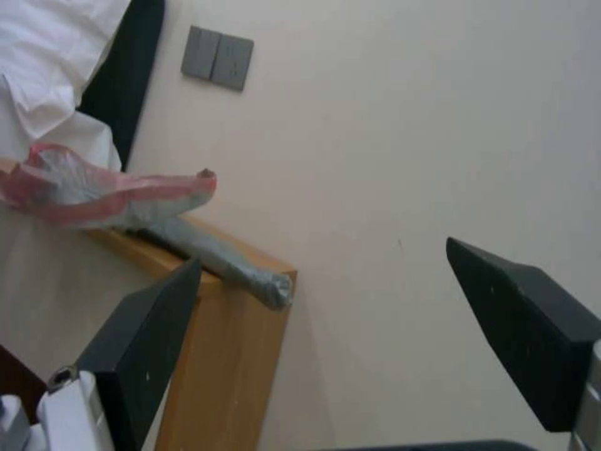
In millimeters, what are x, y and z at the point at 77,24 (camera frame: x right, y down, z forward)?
(-451, -306, 609)

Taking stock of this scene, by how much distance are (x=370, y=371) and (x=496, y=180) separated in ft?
1.130

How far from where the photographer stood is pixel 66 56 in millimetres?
592

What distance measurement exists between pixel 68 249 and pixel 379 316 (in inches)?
19.23

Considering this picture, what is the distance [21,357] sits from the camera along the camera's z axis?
377mm

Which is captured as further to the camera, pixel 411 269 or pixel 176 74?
pixel 176 74

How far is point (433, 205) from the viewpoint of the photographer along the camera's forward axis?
56.3 centimetres

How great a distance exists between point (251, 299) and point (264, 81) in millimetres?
399

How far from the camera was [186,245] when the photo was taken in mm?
342

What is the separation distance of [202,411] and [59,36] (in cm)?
60.2

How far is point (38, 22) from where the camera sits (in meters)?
0.563

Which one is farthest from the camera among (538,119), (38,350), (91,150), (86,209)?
(91,150)

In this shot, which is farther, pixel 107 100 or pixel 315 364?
pixel 107 100

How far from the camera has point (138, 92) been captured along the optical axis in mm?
740

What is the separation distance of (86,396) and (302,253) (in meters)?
0.560

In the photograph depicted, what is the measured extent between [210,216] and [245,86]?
234mm

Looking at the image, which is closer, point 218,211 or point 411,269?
point 411,269

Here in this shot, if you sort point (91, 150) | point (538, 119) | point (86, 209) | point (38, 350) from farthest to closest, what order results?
point (91, 150) → point (538, 119) → point (38, 350) → point (86, 209)

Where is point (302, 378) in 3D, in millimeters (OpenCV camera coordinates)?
(3, 227, 606)

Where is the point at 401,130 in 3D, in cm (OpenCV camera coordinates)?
(19.4, -13.9, 58.8)

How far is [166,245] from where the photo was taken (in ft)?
1.124

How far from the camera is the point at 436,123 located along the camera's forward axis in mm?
571

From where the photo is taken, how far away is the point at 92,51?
0.636 meters
